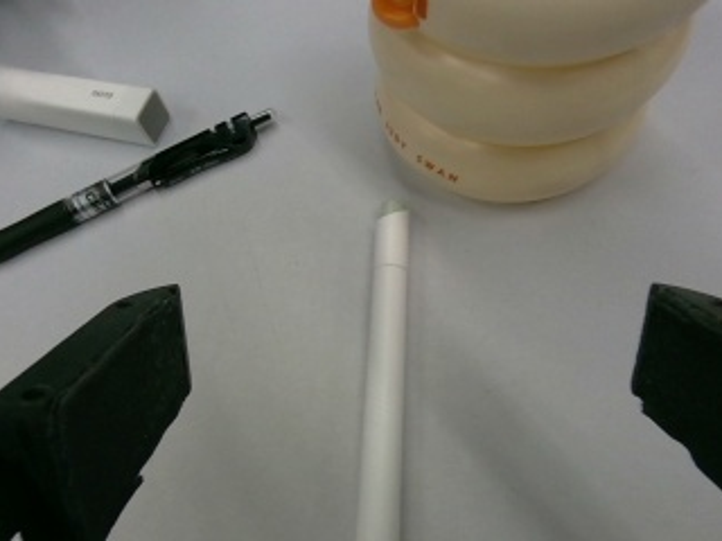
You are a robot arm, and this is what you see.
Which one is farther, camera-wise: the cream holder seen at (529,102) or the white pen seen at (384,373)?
The white pen.
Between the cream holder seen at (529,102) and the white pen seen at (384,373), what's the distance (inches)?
About 3.7 in.
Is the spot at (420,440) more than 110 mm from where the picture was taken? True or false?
True.
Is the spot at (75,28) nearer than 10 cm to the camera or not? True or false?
False.
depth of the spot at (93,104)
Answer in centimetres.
About 21.1 cm.
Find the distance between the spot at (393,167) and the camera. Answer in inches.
About 8.0 in.
